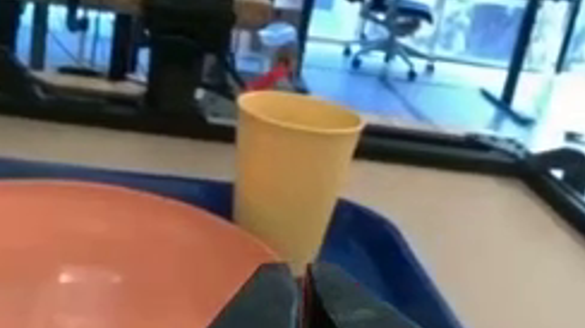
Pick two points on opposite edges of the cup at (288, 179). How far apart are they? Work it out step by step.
Real size: about 6.8 cm
Opposite edges: (237, 163), (337, 196)
Size in pixels = sqrt((337 - 237)^2 + (196 - 163)^2) = 105 px
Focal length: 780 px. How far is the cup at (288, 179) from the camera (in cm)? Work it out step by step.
Depth = focal length * real size / size in pixels = 780 * 6.8 / 105 = 50.5 cm
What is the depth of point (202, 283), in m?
0.467
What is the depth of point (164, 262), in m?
0.488
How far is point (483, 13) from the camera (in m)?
4.924
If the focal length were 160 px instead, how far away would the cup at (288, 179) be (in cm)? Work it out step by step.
Depth = focal length * real size / size in pixels = 160 * 6.8 / 105 = 10.4 cm
